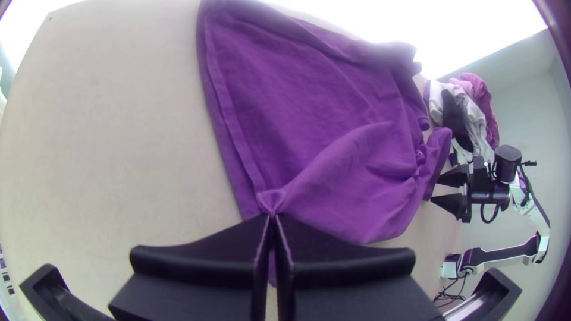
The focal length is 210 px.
<question>Depth ordering question: the t-shirt seen at (321, 131) in front of point (425, 77) relative to the camera? Yes or no?</question>
<answer>Yes.</answer>
<question>In this picture, how far from the camera is point (238, 236)? In inches, please. A rough figure will do.</question>
<answer>Around 3 inches.</answer>
<question>Farther one, point (121, 143) or point (334, 61)?</question>
<answer>Point (334, 61).</answer>
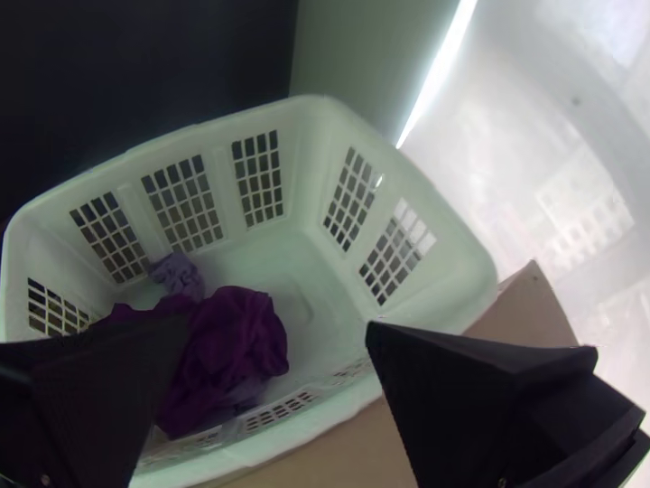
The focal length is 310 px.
<question>Depth ordering question: the purple cloth seen at (236, 343) in front of the basket seen at (304, 172) relative to the camera? Yes or no?</question>
<answer>Yes.</answer>
<question>In this picture, how far from the camera is point (206, 279)? In inches, please. A rough figure will do.</question>
<answer>Around 21 inches.</answer>
<question>Farther one, point (133, 376) or point (76, 276)?</question>
<answer>Point (76, 276).</answer>
